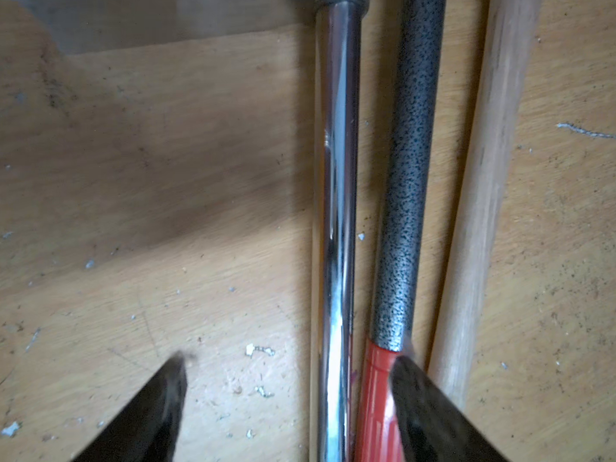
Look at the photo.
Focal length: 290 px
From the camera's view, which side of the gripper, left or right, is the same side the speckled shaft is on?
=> right
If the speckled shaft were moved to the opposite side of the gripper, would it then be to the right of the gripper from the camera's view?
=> no
